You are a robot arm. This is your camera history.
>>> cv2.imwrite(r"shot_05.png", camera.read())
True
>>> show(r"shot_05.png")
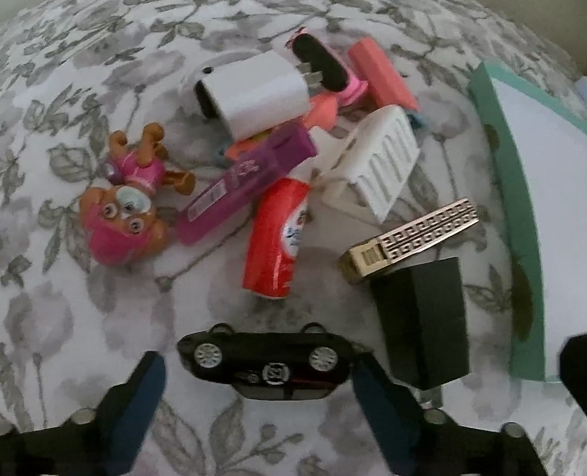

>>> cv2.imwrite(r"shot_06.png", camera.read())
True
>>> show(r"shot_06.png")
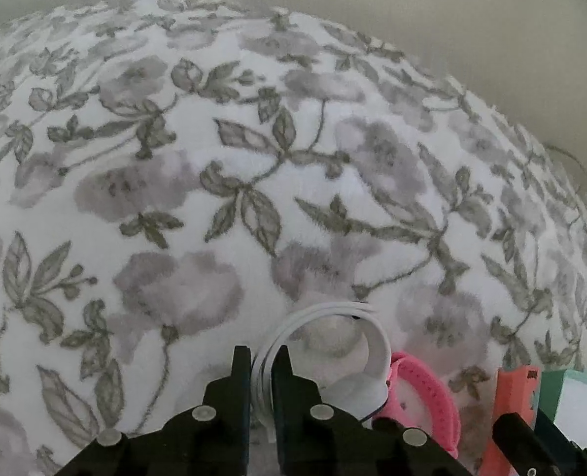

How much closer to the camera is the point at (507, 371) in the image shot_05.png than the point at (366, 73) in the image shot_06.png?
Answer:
10.9 cm.
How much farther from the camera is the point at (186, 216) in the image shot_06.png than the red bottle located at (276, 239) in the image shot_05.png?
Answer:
3.6 cm.
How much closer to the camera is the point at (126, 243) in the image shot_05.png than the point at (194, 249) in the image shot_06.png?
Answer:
3.1 cm.
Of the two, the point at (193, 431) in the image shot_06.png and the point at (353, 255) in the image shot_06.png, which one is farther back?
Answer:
The point at (353, 255) in the image shot_06.png.
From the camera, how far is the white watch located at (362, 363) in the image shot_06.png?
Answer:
14.6 cm.
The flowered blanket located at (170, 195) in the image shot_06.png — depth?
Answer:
16.4 cm.
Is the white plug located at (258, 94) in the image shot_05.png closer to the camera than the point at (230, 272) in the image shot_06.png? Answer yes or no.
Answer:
Yes.
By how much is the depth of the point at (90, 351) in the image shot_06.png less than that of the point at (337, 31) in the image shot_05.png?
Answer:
8.8 cm.
